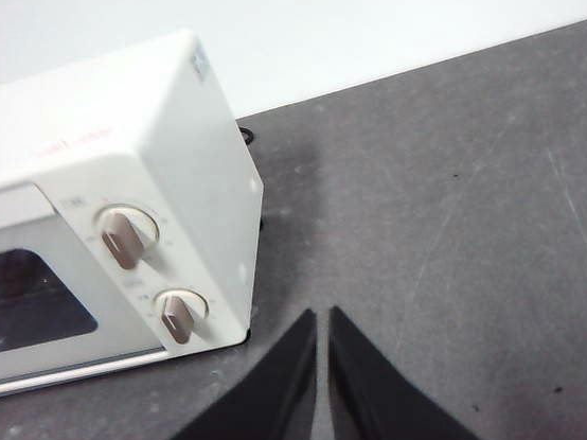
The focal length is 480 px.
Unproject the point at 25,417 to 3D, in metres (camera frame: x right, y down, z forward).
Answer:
(-0.222, 0.164, 0.416)

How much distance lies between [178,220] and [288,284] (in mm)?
171

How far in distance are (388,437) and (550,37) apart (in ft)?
2.441

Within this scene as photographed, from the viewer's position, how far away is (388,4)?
2.135 feet

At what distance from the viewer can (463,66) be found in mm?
667

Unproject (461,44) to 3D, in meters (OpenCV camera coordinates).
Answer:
(0.246, -0.259, 0.685)

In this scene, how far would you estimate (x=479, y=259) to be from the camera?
0.396 m

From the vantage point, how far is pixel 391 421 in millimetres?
71

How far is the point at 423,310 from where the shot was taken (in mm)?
374

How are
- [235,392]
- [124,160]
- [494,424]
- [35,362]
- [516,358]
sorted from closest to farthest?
[235,392] → [124,160] → [494,424] → [516,358] → [35,362]

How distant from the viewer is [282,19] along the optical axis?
66.4cm

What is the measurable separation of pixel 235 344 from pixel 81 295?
0.115m

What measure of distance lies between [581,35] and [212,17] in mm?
510

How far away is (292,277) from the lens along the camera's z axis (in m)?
0.447

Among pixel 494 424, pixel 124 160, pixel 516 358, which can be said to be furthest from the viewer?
pixel 516 358

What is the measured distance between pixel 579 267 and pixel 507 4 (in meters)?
0.452

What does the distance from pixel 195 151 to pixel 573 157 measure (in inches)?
14.24

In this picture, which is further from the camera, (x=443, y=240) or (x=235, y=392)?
(x=443, y=240)

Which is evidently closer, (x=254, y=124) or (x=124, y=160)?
(x=124, y=160)

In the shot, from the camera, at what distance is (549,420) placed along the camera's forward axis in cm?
28.7

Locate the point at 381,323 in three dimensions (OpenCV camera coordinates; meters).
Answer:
(0.070, 0.082, 0.377)

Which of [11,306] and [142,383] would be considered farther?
[142,383]

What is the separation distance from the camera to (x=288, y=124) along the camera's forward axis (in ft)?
2.262
